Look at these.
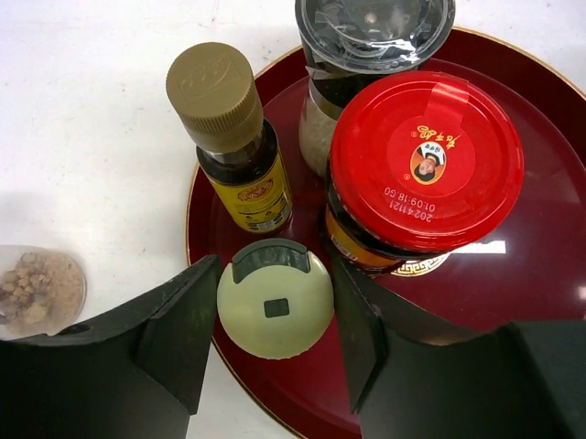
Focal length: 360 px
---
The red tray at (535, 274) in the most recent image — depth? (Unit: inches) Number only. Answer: 9.5
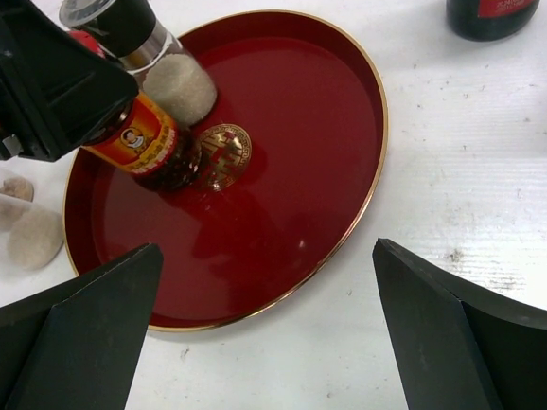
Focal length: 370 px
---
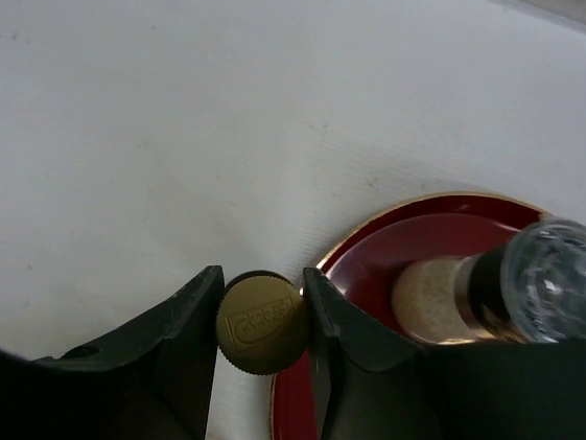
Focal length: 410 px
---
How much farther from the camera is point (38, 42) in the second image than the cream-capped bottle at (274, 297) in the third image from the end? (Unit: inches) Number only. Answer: 1.8
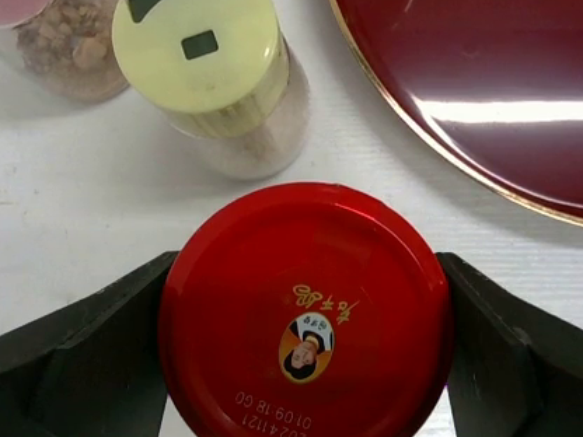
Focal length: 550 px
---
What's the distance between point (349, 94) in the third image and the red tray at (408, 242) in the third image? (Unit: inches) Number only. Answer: 5.1
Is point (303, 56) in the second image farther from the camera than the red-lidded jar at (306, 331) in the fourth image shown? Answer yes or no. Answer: Yes
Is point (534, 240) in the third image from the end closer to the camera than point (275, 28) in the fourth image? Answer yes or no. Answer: No
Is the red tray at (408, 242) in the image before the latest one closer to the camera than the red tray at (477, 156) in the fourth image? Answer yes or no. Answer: No
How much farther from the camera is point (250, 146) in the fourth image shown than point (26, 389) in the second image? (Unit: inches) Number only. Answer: 5.0
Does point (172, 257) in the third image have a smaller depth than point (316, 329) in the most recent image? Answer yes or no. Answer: No
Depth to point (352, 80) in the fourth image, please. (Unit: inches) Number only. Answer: 10.1
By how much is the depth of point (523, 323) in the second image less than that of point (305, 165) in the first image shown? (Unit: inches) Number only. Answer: 7.9
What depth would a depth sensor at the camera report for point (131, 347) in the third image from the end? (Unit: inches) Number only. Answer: 4.7
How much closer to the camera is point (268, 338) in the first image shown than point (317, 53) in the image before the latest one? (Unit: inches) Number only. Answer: 8.2
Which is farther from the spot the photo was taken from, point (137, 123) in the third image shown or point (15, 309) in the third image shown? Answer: point (137, 123) in the third image shown
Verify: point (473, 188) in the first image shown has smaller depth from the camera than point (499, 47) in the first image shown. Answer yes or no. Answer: Yes
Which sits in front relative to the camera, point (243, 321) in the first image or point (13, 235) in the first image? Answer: point (243, 321) in the first image
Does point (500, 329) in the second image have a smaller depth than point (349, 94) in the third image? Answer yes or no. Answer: Yes
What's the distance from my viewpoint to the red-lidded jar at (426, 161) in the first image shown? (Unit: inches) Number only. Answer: 4.7
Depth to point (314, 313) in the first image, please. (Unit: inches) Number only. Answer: 5.4
